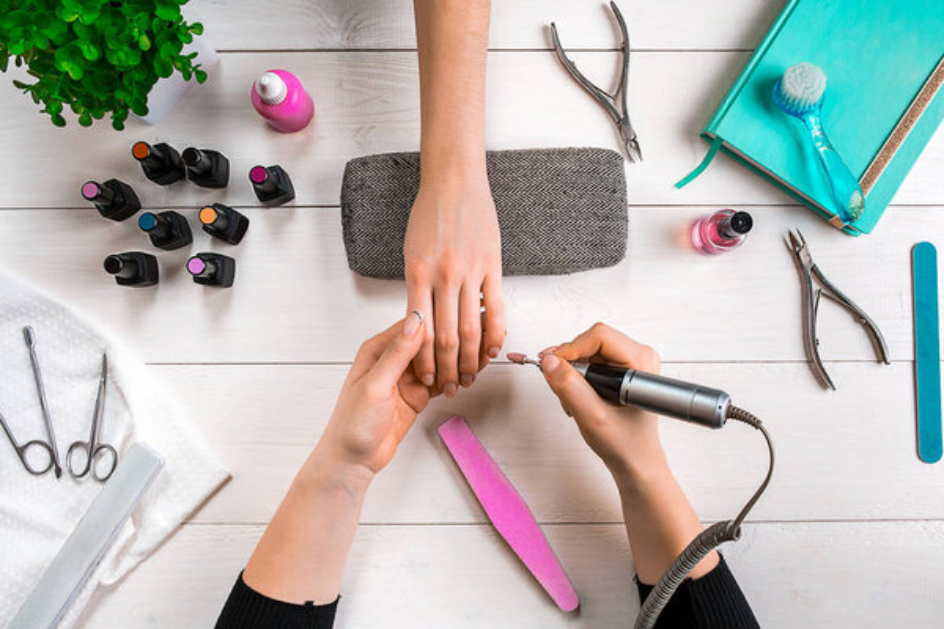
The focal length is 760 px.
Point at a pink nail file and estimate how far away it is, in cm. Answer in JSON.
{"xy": [507, 511], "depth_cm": 61.6}
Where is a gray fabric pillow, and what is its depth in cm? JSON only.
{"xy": [527, 208], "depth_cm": 62.6}
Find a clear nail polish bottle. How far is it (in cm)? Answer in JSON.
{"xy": [721, 231], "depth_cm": 61.0}
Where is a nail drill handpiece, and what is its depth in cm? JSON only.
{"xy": [652, 392], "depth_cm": 50.8}
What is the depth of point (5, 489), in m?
0.614
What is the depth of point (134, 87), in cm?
55.3
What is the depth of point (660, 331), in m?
0.638
